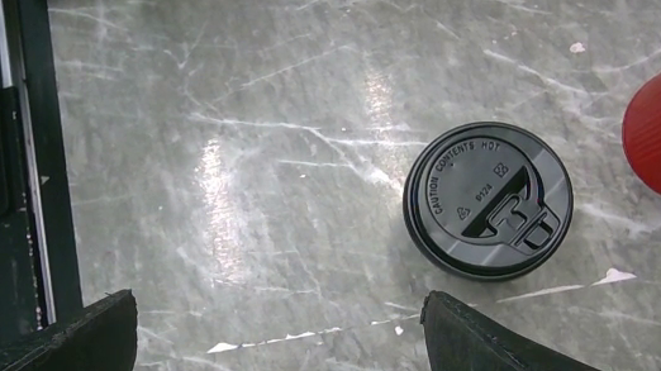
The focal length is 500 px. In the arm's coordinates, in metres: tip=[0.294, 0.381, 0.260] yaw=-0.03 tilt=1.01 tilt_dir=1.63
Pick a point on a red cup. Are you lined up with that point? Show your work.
Red cup: pixel (659, 119)
Spot straight below the gripper: (338, 304)
Error right in the picture ≈ 0.217 m
Error up in the picture ≈ 0.123 m
Picture right, in the arm's axes = (cos(yaw), sin(yaw)) = (cos(-0.03), sin(-0.03)) = (1.000, -0.030)
Picture up, in the arm's axes = (-sin(yaw), cos(yaw)) = (0.030, 1.000)
Move = error right · picture right + error up · picture up = 0.217 · (1.000, -0.030) + 0.123 · (0.030, 1.000) = (0.221, 0.116) m
Target = tip + move = (0.294, 0.381) + (0.221, 0.116) = (0.515, 0.497) m
Distance to move = √(0.221² + 0.116²) = 0.250 m
Lined up (within 0.02 m)? 0.250 ≥ 0.02, so no
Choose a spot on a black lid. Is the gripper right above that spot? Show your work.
Black lid: pixel (486, 191)
Spot straight below the gripper: (338, 304)
Error right in the picture ≈ 0.089 m
Error up in the picture ≈ 0.061 m
Picture right, in the arm's axes = (cos(yaw), sin(yaw)) = (cos(-0.03), sin(-0.03)) = (1.000, -0.030)
Picture up, in the arm's axes = (-sin(yaw), cos(yaw)) = (0.030, 1.000)
Move = error right · picture right + error up · picture up = 0.089 · (1.000, -0.030) + 0.061 · (0.030, 1.000) = (0.091, 0.058) m
Target = tip + move = (0.294, 0.381) + (0.091, 0.058) = (0.385, 0.439) m
Distance to move = √(0.091² + 0.058²) = 0.108 m
Lined up (within 0.02 m)? 0.108 ≥ 0.02, so no
